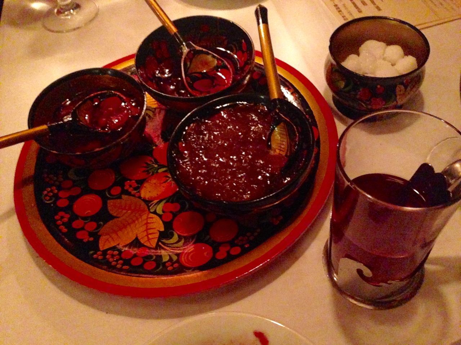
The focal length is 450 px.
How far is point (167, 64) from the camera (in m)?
0.44
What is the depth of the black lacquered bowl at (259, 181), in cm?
33.8
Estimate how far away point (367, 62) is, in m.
0.40
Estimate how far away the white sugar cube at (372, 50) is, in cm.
40.6
